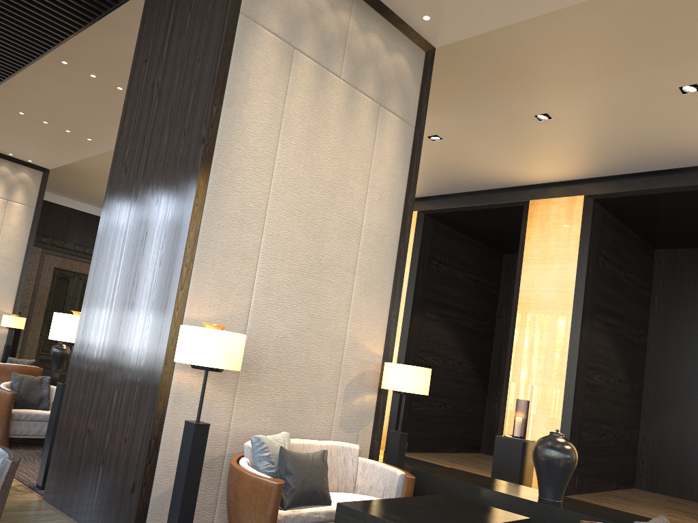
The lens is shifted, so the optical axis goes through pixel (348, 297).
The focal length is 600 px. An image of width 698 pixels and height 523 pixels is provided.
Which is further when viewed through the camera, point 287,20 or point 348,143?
point 348,143

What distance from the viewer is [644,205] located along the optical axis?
8517 millimetres

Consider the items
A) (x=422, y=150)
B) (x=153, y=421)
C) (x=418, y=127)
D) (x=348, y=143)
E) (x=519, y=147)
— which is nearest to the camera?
(x=153, y=421)

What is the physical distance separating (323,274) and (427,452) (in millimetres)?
7122

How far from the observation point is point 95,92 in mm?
7559

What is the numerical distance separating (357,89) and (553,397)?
545cm

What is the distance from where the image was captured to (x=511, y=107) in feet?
22.2

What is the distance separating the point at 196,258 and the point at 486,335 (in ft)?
30.6

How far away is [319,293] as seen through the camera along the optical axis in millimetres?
4475

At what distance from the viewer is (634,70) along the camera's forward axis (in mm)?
5691

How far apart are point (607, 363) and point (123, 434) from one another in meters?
7.52

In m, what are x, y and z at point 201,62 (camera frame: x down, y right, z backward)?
(-1.52, -0.96, -3.92)

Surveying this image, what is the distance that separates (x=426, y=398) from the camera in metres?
10.7

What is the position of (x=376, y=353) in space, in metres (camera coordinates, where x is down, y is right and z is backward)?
(0.47, 0.23, -4.97)

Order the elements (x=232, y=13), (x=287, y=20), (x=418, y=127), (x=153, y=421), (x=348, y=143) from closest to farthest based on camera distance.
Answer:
1. (x=153, y=421)
2. (x=232, y=13)
3. (x=287, y=20)
4. (x=348, y=143)
5. (x=418, y=127)

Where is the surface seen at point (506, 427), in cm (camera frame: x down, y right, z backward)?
(176, 212, -815)

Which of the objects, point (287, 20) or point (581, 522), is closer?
point (581, 522)

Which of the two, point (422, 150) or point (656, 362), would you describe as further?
point (656, 362)

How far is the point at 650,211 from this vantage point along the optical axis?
8706 mm

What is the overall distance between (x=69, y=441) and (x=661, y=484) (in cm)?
928

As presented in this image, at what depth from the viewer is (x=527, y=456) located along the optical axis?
7974mm

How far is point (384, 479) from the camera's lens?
4.36 meters

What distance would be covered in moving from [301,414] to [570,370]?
5.17 m
